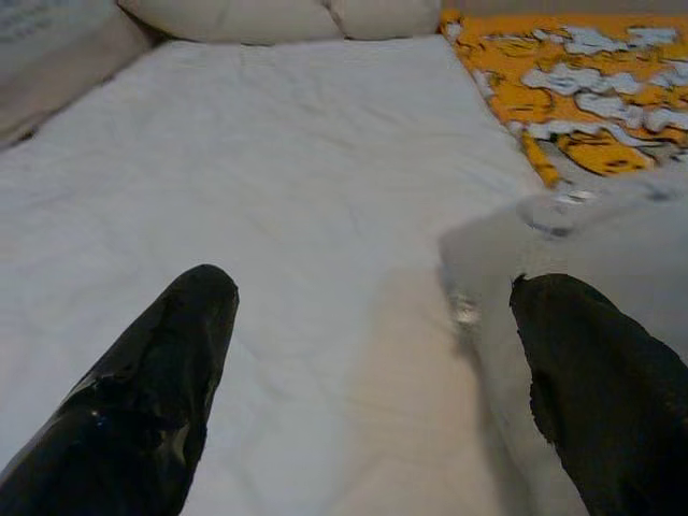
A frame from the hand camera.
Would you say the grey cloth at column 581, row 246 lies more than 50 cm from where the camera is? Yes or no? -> No
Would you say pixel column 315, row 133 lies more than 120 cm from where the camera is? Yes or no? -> No
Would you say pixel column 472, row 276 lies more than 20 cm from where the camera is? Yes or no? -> Yes
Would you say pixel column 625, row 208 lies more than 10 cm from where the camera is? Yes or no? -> Yes
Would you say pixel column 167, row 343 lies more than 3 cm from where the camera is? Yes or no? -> Yes
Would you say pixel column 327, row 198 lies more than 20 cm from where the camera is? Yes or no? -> Yes
